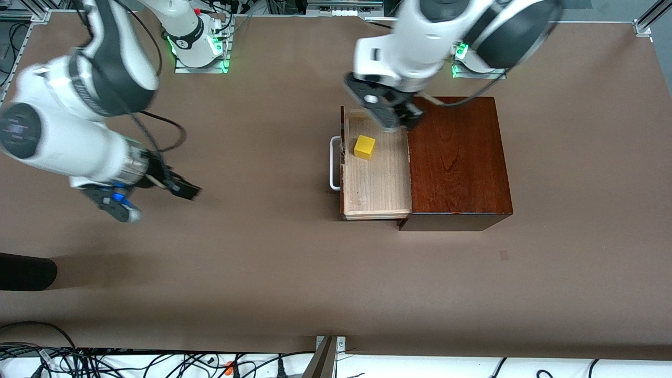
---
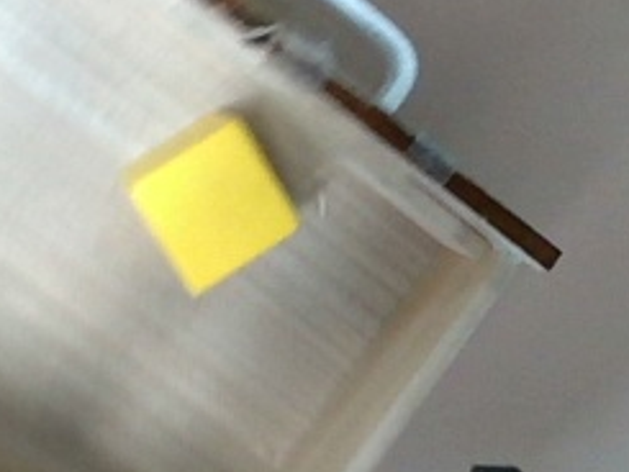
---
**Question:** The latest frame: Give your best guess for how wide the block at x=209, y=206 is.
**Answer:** Around 53 mm

